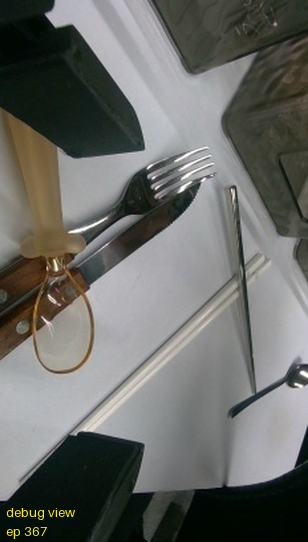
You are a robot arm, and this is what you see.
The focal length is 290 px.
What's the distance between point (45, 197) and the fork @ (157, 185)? I get 0.076 m.
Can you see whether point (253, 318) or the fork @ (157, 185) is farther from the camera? point (253, 318)
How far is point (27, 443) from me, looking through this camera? About 0.148 m from the camera.
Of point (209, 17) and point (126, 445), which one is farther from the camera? My answer is point (209, 17).
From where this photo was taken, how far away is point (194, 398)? It's about 0.246 m away.
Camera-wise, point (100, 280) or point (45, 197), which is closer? I'd say point (45, 197).
